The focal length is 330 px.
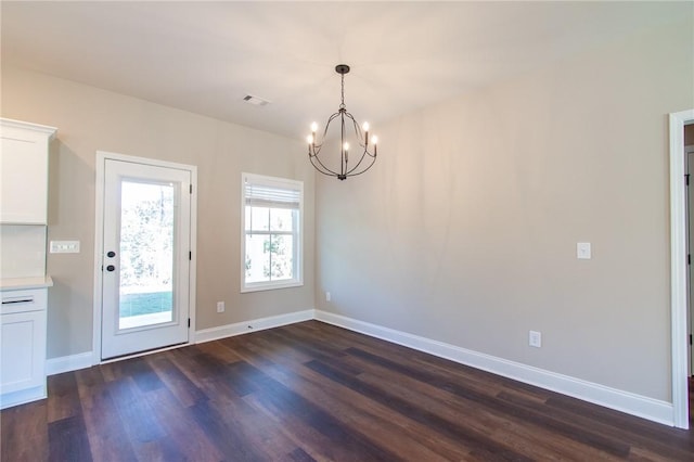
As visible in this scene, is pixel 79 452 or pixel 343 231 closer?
pixel 79 452

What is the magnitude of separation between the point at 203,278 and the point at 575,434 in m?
3.92

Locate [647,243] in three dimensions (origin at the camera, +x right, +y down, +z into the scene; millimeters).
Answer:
(2202, 91, 2428)

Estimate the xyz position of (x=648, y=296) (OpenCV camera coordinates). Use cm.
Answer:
(220, 48, 242)

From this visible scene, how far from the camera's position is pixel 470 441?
2.13 m

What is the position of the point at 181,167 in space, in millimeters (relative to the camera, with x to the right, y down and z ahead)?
(-1982, -760, 3977)

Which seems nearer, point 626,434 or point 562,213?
point 626,434

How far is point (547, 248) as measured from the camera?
9.55 feet

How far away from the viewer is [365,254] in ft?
14.8

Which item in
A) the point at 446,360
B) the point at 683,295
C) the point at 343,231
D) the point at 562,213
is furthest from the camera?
the point at 343,231

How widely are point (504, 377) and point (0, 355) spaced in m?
4.13

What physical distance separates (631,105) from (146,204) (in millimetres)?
4612

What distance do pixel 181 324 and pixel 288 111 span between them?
286 cm

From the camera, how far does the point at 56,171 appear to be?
3189 mm

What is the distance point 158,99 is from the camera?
12.0 feet

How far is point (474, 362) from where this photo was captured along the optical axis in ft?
11.0

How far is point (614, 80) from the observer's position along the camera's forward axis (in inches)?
102

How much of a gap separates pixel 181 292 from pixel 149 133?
1859mm

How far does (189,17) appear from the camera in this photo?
2.33 metres

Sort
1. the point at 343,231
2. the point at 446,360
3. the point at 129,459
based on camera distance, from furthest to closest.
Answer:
the point at 343,231 → the point at 446,360 → the point at 129,459

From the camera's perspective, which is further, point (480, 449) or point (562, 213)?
point (562, 213)

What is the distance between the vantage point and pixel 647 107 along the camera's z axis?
8.02ft

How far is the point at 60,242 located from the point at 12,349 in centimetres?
107
